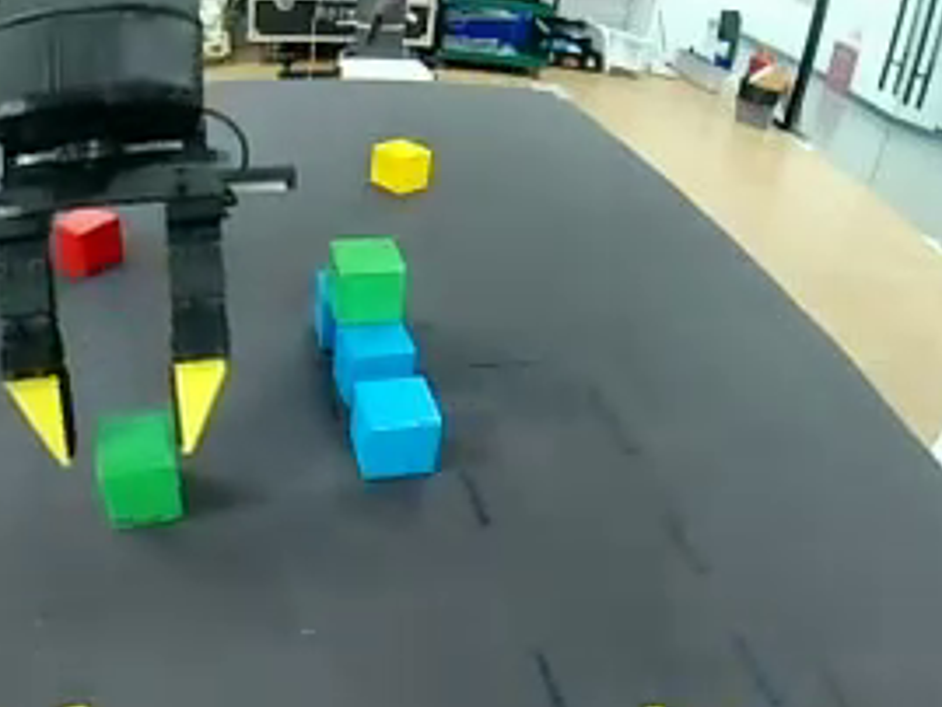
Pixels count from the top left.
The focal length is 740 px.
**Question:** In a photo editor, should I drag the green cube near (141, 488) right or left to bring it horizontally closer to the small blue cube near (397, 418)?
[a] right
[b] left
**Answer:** a

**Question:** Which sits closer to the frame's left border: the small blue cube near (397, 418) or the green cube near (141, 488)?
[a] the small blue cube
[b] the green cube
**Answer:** b

